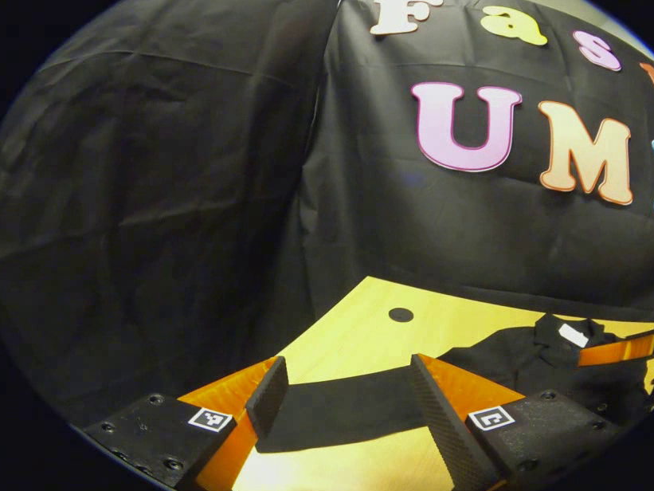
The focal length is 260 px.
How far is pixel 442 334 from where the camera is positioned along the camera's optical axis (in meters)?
0.344

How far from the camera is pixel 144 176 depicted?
34.0cm

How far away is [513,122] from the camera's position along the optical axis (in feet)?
1.462

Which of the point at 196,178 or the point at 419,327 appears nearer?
the point at 419,327

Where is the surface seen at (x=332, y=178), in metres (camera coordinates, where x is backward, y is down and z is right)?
(-0.792, -0.247, 0.016)

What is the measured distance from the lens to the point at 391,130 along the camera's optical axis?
639mm

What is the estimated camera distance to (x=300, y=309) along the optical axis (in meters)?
0.945

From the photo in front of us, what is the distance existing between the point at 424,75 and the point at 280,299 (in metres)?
0.920

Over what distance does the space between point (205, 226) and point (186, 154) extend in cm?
17.8

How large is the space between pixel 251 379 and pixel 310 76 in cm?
86.5

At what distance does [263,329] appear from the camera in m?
0.765

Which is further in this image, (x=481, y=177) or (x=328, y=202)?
(x=328, y=202)

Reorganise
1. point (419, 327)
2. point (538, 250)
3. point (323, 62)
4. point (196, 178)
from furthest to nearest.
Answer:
point (323, 62) > point (538, 250) > point (196, 178) > point (419, 327)

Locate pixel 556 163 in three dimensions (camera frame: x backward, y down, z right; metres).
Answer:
(-0.416, -0.238, 0.586)

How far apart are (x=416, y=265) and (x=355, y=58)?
0.795 metres

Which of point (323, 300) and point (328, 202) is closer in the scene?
point (328, 202)

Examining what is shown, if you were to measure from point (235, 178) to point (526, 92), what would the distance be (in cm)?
79.7

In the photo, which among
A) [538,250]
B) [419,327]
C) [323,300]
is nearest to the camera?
[419,327]

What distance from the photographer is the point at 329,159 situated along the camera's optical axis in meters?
0.775

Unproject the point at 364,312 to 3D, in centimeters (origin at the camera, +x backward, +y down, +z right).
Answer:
(-40.8, 12.8, 6.1)

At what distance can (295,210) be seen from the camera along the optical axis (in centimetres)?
81.7

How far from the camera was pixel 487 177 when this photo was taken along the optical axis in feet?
1.780

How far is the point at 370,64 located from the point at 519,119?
0.488 metres
